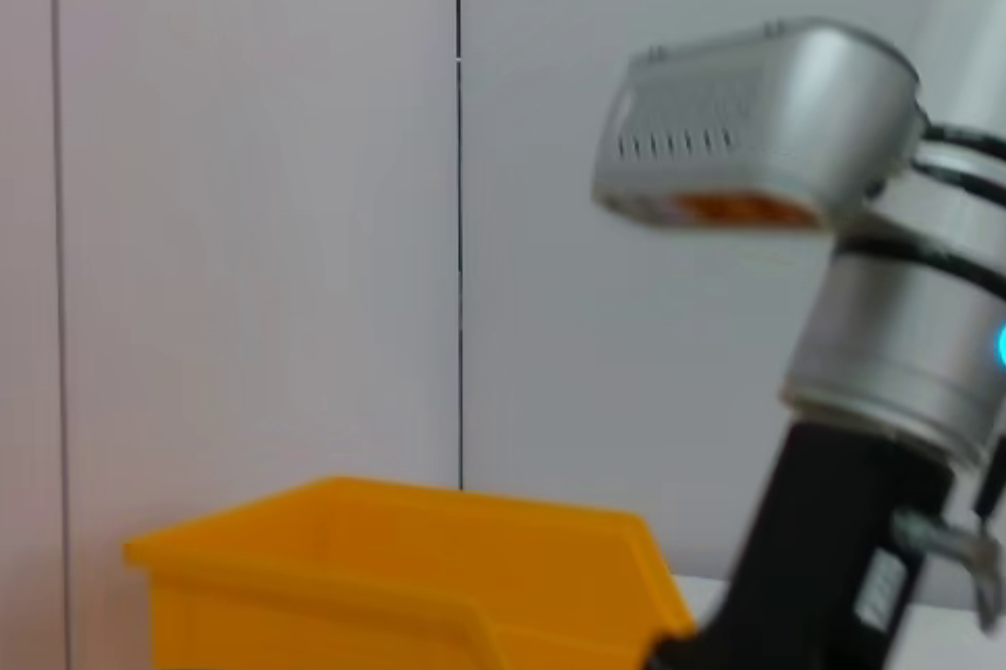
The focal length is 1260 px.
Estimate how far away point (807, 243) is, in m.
0.89
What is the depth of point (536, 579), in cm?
59.7
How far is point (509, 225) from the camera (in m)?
0.96
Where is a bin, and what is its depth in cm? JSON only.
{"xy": [403, 612], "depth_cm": 48.0}
